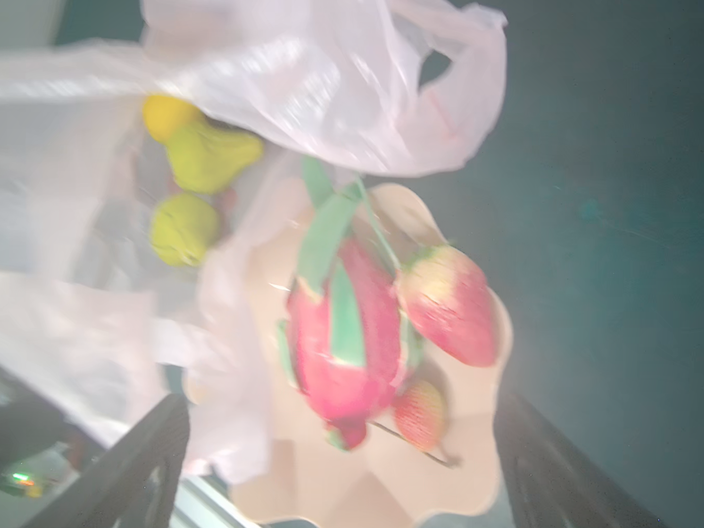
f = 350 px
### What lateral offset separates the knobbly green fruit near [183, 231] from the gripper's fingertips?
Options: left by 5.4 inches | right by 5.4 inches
left by 5.4 inches

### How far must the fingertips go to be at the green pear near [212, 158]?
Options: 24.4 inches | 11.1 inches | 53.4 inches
11.1 inches

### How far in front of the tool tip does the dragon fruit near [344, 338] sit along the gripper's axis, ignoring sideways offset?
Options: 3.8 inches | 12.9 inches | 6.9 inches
3.8 inches

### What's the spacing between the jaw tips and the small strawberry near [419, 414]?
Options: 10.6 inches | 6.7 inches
6.7 inches

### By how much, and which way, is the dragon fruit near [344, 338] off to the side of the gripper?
Right by 0.3 inches

